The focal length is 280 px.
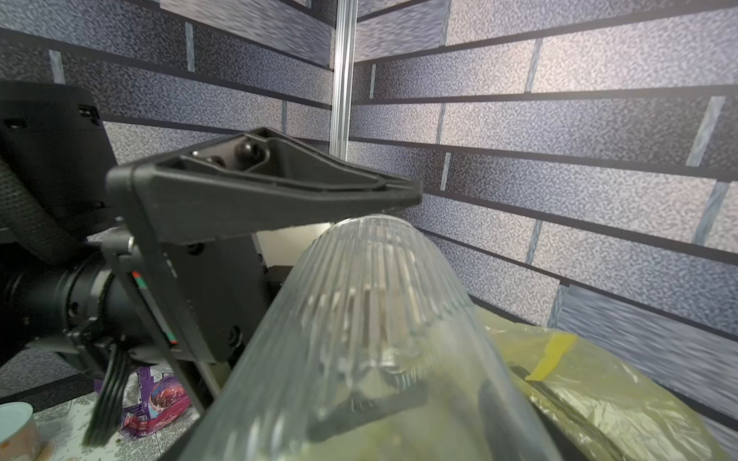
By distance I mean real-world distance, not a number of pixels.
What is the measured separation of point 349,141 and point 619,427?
69.6 centimetres

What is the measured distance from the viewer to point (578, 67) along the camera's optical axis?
0.406m

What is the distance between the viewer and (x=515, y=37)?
458 mm

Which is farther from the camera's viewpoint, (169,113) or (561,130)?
(169,113)

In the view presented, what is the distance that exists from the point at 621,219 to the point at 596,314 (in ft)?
0.441

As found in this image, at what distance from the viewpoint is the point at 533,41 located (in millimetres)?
441

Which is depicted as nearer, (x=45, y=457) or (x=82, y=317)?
(x=82, y=317)

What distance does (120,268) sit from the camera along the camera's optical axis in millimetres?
98

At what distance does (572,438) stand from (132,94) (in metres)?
0.644

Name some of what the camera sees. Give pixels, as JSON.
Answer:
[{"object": "jar", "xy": [374, 310]}]

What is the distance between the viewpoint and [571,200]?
0.427 m

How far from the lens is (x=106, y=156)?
0.131 meters

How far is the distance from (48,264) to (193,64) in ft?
1.675

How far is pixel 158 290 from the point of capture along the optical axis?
0.312ft

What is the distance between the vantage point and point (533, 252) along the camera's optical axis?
1.540ft

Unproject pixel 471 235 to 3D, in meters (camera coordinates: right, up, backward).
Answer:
(0.198, -0.010, -0.541)

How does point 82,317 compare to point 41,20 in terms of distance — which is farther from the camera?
point 41,20

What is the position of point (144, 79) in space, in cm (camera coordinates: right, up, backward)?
(-37.6, 23.5, -46.6)
